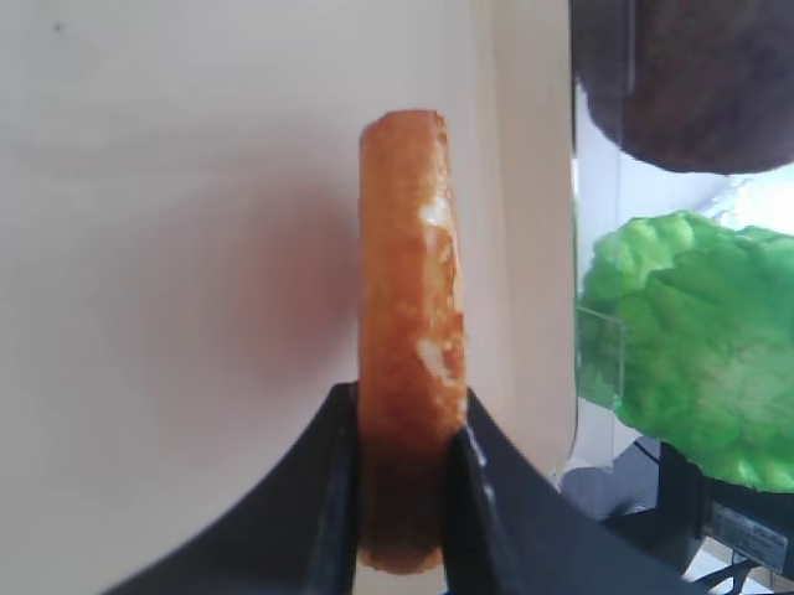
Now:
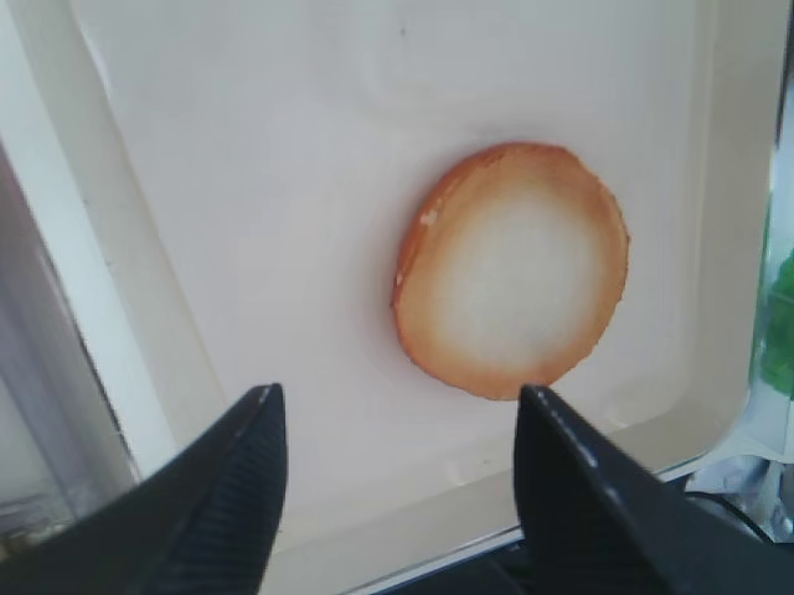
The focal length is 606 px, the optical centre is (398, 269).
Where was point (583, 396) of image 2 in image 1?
hidden
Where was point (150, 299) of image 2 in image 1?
out of view
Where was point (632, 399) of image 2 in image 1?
hidden
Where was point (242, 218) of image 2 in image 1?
out of view
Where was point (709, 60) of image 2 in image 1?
[497, 51]
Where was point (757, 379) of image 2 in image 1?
[578, 398]
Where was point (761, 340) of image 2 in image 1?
[577, 357]
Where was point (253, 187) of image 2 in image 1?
out of view
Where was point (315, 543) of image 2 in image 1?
out of view
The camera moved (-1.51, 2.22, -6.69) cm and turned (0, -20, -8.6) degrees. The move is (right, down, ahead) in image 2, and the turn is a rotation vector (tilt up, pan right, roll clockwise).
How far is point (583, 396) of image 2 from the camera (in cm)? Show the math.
In image 1: hidden, so can't triangulate
Depth by eye ~ 28.0 cm
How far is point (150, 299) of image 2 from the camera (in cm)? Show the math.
In image 1: out of view, so can't triangulate
Depth by eye ~ 20.1 cm
